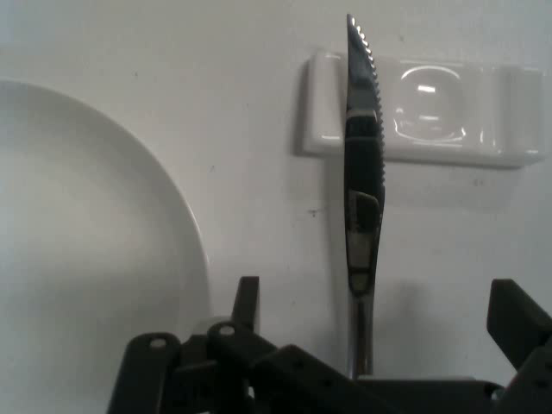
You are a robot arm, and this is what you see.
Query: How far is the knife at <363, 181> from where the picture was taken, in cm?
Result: about 21.4 centimetres
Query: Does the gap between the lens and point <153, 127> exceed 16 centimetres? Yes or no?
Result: yes
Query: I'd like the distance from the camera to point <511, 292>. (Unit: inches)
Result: about 6.2 inches
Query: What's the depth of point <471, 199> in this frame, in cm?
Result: about 23.5 centimetres
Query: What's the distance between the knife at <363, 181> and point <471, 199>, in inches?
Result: about 2.2 inches
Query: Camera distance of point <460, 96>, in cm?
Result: about 22.3 centimetres
